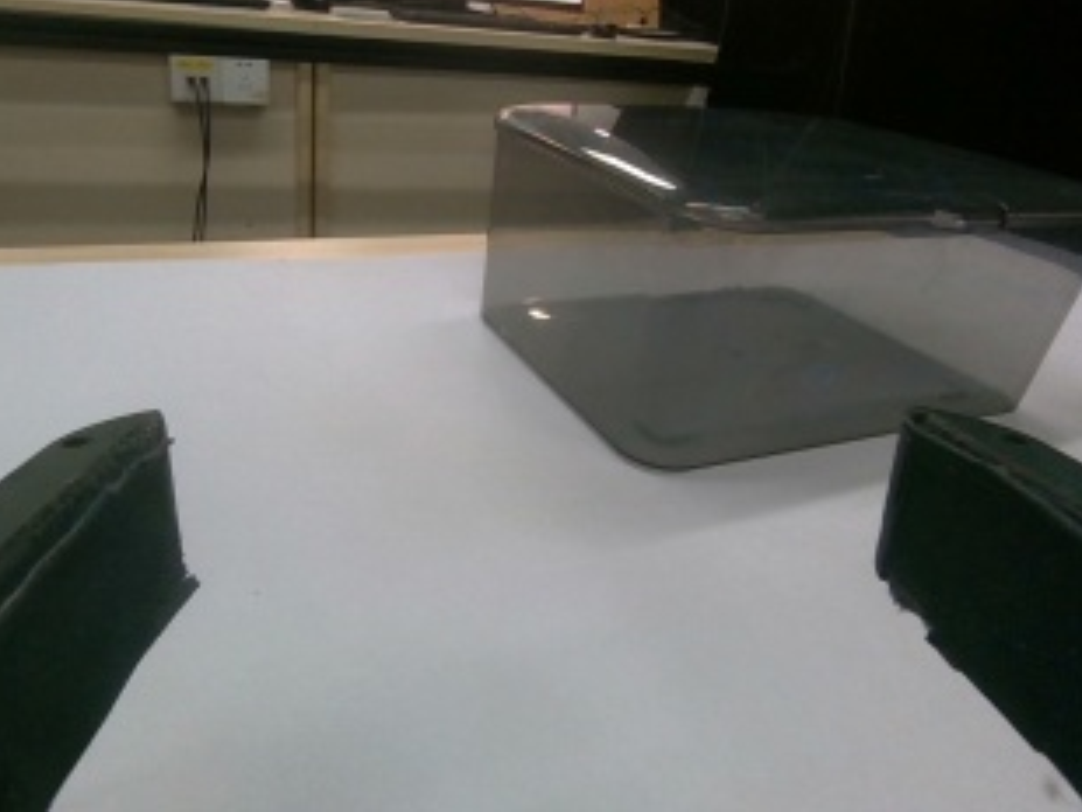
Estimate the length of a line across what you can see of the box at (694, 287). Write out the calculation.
True size ≈ 25.5 cm
Endpoints: (487, 272), (1067, 316)
Size in the image = √((1067 - 487)² + (316 - 272)²) = 582 px
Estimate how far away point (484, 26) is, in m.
1.576
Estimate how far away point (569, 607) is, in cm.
22.0
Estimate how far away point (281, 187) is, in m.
1.506
